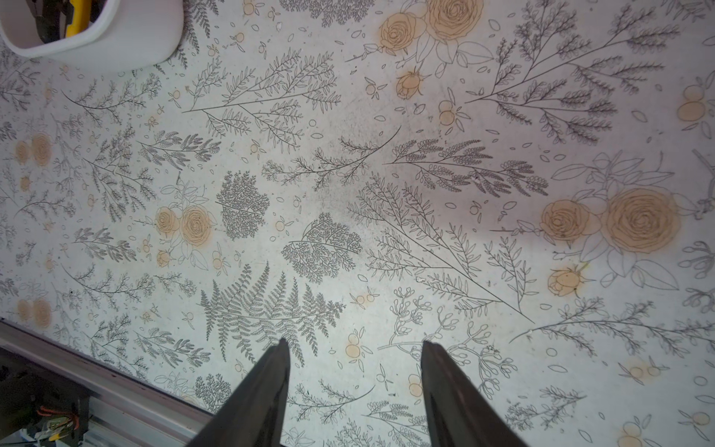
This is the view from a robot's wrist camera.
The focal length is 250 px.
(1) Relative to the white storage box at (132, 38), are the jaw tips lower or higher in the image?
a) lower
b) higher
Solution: a) lower
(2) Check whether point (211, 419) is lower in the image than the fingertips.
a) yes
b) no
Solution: a) yes
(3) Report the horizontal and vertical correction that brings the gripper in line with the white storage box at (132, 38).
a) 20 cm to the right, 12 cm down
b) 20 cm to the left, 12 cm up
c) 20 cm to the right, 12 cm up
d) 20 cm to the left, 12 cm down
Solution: b) 20 cm to the left, 12 cm up
